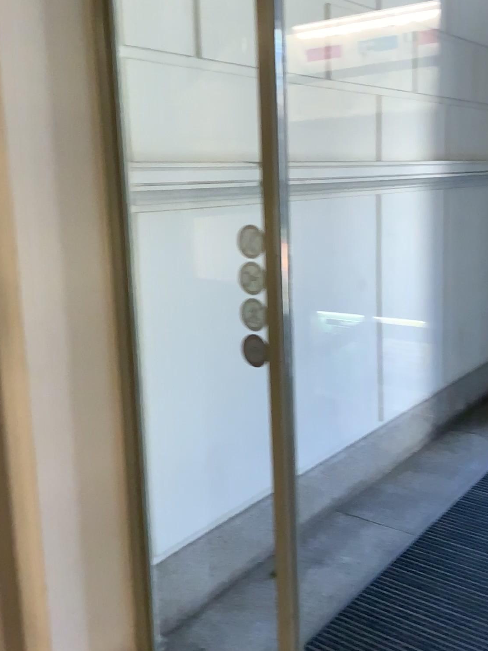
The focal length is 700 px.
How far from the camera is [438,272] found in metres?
4.61

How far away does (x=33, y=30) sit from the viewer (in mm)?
2001

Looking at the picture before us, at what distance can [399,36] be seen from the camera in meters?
3.89

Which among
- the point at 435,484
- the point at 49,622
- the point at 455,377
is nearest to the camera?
the point at 49,622

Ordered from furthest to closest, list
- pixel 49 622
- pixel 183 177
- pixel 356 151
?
pixel 356 151
pixel 183 177
pixel 49 622

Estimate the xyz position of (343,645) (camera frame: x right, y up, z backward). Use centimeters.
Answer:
(38, -121, -270)

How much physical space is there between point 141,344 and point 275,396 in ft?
2.79

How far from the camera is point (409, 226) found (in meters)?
4.25

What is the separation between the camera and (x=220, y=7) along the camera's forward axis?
2.73 m

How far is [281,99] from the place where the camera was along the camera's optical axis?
306cm

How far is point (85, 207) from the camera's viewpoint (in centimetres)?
220

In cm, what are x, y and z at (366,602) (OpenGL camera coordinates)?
(51, -116, -297)

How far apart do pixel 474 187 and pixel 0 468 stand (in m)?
3.77

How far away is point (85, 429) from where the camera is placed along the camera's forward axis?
2.32 m

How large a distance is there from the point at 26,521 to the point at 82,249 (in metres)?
0.87

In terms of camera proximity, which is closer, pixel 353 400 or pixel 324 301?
pixel 324 301

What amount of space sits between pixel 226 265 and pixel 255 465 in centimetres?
98

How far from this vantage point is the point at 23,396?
2165 millimetres

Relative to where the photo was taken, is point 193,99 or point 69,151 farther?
point 193,99

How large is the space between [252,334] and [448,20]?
324 cm

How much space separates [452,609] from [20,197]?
7.62 feet

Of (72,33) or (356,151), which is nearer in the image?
(72,33)

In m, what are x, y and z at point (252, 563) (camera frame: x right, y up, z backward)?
(0.04, -1.08, -3.24)
